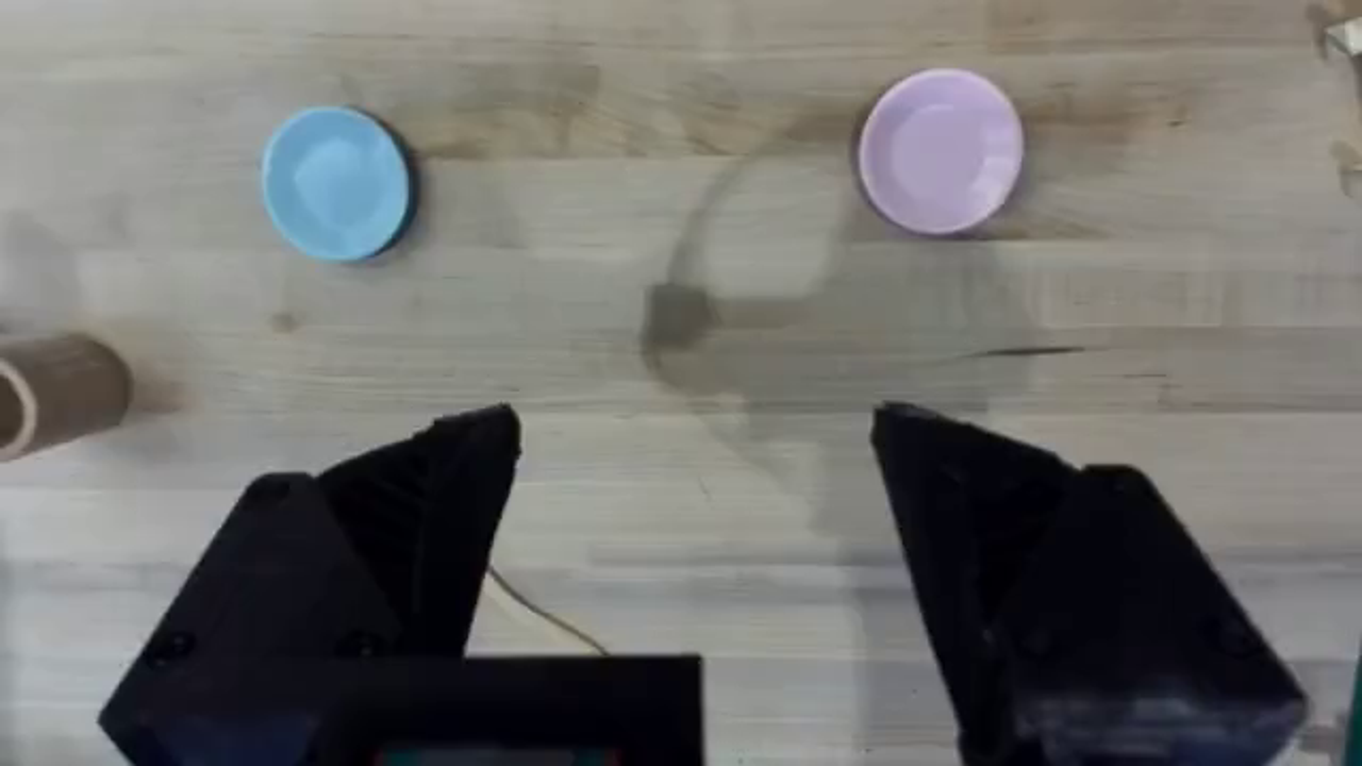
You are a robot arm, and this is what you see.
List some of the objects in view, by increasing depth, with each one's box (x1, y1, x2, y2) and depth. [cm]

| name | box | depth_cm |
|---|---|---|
| pink bowl | [858, 68, 1024, 236] | 39.1 |
| brown cardboard tube | [0, 334, 132, 462] | 40.2 |
| blue bowl | [262, 106, 413, 262] | 41.2 |

